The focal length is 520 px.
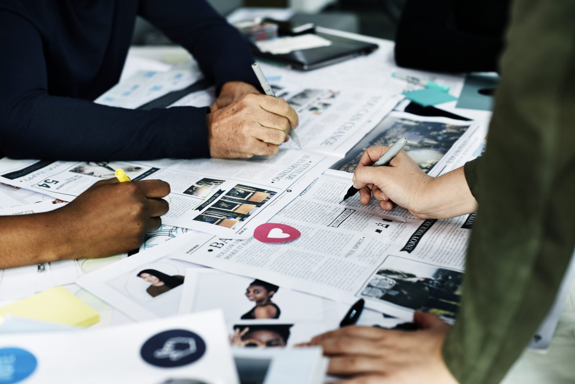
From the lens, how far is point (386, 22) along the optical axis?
5.12 meters

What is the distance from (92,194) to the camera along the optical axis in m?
0.82

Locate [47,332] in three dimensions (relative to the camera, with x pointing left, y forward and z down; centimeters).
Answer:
(23, 50, 13)

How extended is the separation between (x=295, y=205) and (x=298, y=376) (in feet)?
1.54

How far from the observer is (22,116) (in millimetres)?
1063

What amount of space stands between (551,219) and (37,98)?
39.8 inches

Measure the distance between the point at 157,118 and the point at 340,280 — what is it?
0.58m

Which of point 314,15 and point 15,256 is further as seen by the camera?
point 314,15

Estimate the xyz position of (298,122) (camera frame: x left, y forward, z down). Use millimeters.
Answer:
(-23, 1155, -152)

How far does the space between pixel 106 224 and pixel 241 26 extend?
1.26 meters

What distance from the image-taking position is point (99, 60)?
148 cm

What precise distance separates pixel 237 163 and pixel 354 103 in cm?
42

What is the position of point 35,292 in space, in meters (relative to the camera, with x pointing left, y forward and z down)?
(0.35, 0.73, 0.14)

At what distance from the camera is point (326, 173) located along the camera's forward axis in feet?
3.38

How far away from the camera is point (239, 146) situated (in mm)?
1071

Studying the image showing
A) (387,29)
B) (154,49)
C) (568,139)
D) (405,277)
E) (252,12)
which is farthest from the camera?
(387,29)

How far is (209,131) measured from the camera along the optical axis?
1098 mm

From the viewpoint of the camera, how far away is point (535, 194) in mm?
413

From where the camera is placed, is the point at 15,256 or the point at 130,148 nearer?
the point at 15,256

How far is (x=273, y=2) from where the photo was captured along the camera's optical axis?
371cm

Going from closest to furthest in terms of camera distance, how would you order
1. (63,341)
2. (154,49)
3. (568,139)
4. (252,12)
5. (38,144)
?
(568,139) → (63,341) → (38,144) → (154,49) → (252,12)

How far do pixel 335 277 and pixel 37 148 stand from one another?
27.7 inches
